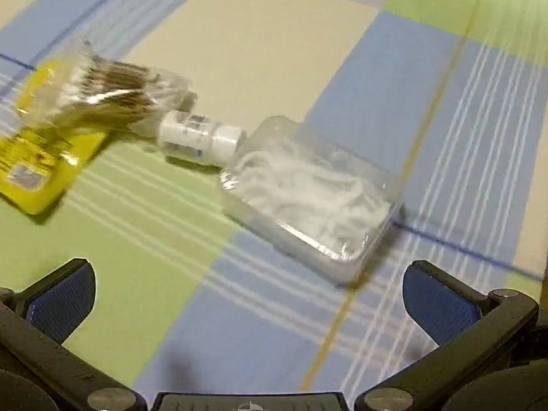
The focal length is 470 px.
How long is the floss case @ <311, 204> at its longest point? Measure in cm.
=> Approximately 9 centimeters.
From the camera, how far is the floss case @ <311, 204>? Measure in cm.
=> It's 22 centimeters away.
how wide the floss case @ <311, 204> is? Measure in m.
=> It's about 0.06 meters across.
